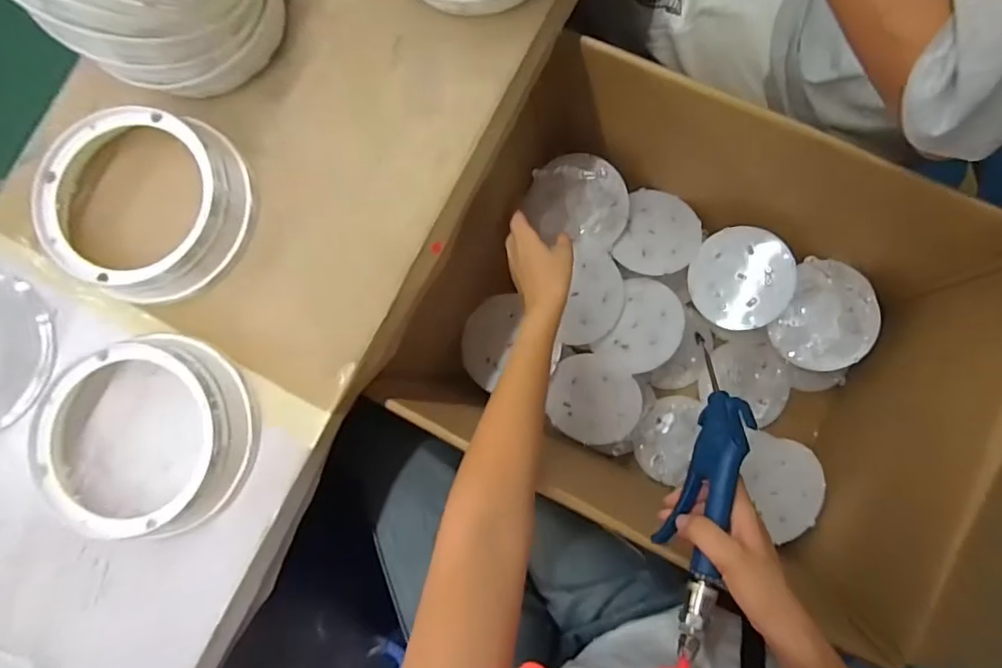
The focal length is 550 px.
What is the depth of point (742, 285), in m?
0.71
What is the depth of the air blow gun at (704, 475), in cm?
44.2
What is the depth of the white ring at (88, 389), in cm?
41.2
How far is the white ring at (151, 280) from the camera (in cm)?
42.8
